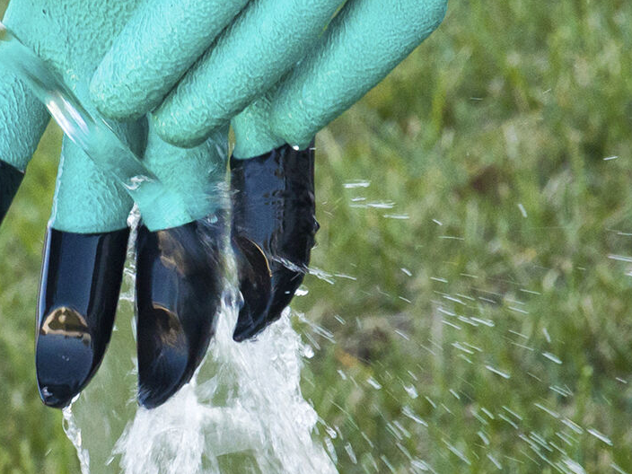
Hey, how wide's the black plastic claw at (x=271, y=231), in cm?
2.8

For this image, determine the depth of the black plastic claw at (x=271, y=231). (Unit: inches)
27.8

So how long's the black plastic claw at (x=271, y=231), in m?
0.064

